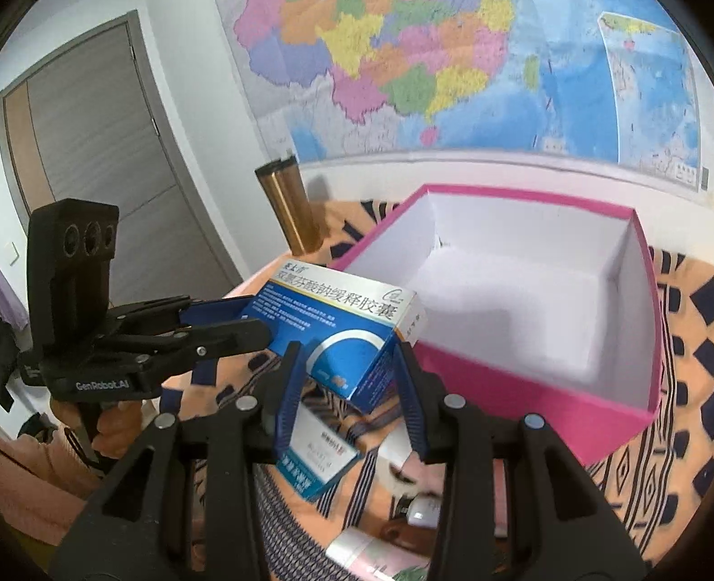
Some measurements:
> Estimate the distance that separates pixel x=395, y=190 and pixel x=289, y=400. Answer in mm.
452 mm
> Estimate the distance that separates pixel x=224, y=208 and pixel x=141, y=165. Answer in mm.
507 mm
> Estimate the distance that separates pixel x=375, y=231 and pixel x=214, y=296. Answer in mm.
1364 mm
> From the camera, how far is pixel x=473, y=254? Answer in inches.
14.8 in
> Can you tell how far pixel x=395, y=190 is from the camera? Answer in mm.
472 mm
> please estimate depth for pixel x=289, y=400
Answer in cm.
8.3 cm
